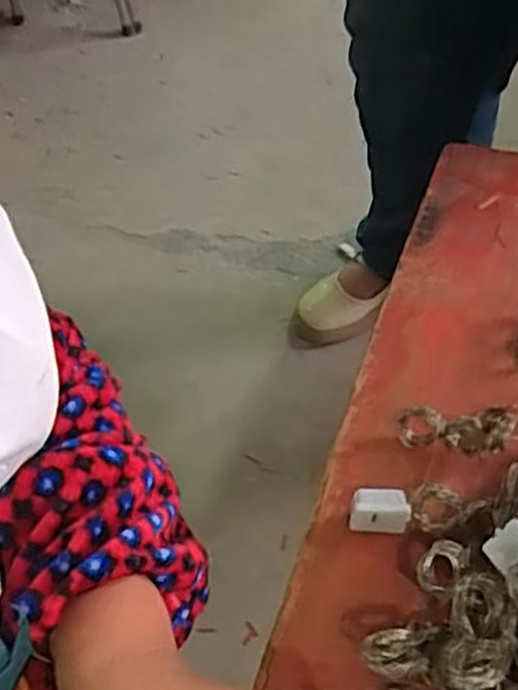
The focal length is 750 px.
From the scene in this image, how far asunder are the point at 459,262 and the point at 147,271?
82.9cm

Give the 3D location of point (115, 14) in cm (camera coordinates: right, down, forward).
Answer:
(-31.5, -72.5, 174.9)

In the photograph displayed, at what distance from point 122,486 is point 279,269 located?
93.4cm

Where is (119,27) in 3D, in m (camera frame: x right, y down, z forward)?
(-0.300, -0.686, 1.718)

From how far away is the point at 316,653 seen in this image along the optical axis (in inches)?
12.66

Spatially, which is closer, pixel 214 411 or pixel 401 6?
pixel 401 6

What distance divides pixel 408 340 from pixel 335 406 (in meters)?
0.590

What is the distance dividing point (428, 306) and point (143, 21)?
4.798ft

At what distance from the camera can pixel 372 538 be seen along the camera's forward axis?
1.157 feet

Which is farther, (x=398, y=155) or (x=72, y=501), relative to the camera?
(x=398, y=155)

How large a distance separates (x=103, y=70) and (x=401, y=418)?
1449 mm

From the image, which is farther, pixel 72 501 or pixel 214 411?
pixel 214 411

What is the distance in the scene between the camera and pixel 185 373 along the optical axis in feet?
3.618

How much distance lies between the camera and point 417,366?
42.2cm

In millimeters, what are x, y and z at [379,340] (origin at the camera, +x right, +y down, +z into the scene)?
(71, -1, 437)

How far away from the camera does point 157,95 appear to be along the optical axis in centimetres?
158.5

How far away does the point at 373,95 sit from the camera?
2.580 feet

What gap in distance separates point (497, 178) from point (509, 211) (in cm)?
3.4

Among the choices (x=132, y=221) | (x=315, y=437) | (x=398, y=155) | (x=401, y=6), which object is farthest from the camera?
(x=132, y=221)

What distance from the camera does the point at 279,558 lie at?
907 mm

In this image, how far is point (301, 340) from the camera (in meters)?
1.125

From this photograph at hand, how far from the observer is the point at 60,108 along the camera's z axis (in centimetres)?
158.8

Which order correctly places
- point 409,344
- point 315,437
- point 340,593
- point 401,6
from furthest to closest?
point 315,437
point 401,6
point 409,344
point 340,593
